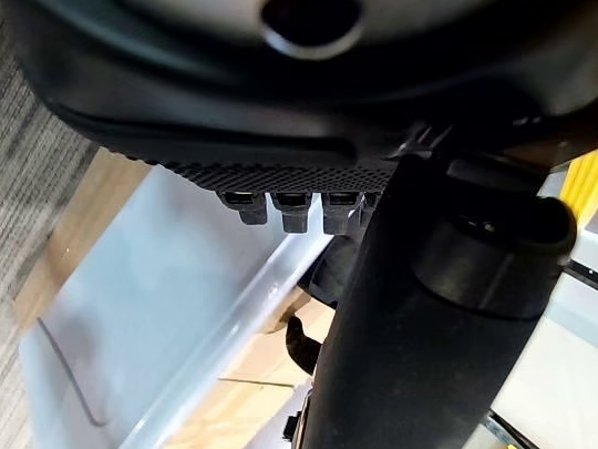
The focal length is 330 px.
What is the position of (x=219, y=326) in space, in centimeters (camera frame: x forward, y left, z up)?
(29.5, 7.0, -9.1)

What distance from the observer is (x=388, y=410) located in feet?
0.230

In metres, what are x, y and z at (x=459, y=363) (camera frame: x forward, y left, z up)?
(0.060, -0.030, -0.026)

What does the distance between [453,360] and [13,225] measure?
30.67 inches

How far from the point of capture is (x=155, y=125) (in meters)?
0.065

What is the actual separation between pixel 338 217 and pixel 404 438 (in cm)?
9.5

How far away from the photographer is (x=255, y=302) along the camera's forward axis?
294 millimetres

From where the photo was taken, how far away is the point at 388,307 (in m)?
0.065

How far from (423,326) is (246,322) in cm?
25.3

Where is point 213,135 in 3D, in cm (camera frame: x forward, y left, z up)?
(6.3, 1.5, 1.5)

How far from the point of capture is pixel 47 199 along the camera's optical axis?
639mm

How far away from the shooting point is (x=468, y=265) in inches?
2.12

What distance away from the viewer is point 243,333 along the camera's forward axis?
29.5 centimetres

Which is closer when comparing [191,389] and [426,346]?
[426,346]

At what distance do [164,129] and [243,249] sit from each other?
26.1 cm

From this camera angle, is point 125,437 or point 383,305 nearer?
point 383,305

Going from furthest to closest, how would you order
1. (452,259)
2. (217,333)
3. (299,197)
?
(217,333) → (299,197) → (452,259)

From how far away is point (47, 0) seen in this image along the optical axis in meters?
0.052

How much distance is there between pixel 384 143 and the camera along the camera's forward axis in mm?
63

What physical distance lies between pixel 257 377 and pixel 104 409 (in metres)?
0.218

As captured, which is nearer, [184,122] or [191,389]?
[184,122]

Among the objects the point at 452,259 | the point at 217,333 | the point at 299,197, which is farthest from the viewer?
the point at 217,333
